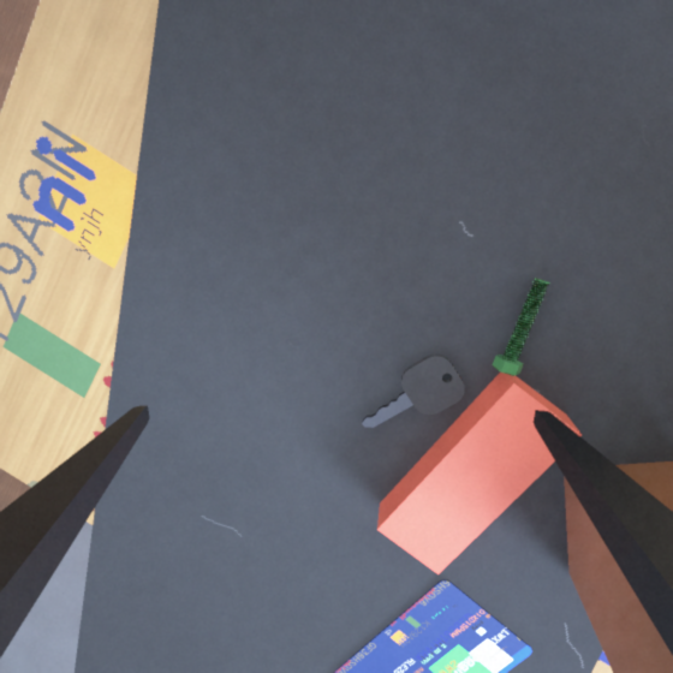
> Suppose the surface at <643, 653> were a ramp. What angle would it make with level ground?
90 deg
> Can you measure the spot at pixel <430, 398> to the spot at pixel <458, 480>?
3 cm
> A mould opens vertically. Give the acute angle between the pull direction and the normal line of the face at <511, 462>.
0 deg
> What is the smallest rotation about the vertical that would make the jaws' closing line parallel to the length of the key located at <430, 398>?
35 deg
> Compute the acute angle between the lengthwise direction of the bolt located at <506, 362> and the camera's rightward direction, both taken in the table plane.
74 deg
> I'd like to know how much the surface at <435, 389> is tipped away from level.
0 deg
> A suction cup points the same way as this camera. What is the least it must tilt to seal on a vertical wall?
73 deg
